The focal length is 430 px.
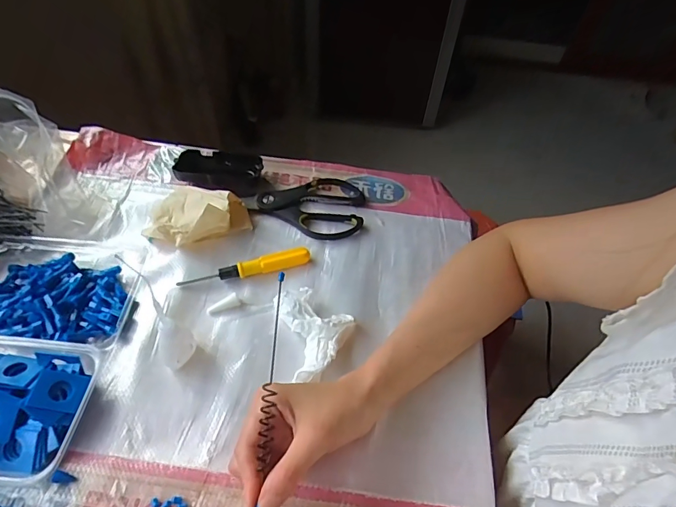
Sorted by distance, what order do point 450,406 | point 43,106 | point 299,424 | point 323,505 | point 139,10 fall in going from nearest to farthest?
point 299,424
point 323,505
point 450,406
point 139,10
point 43,106

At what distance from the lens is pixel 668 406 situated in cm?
25.2

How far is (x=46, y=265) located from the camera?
0.46 metres

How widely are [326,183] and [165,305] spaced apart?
0.26m

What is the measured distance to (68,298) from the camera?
439 millimetres

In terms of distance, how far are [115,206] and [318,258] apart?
0.874 feet

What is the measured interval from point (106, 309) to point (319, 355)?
0.22 metres

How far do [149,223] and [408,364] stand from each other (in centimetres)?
34.7

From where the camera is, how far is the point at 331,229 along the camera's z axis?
0.53 meters

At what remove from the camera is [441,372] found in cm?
40.6

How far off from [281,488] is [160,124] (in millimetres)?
1717

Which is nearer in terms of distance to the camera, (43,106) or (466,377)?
(466,377)

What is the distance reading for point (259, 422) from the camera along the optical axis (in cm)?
31.5

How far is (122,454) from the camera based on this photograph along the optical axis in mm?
366

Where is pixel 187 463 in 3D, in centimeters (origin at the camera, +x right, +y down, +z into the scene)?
(-12.7, 17.7, 36.3)

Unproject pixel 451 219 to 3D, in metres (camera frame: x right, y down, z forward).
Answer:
(0.148, -0.044, 0.557)

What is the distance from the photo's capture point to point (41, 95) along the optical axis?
146.2cm

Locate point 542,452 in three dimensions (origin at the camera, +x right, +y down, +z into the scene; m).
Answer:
(0.165, 0.161, 0.346)

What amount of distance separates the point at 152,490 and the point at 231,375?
0.11 meters

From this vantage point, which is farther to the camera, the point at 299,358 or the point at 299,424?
the point at 299,358

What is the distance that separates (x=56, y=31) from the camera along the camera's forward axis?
1309mm

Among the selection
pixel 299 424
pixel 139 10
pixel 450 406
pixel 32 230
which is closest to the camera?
pixel 299 424

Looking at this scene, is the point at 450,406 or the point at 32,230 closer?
the point at 450,406
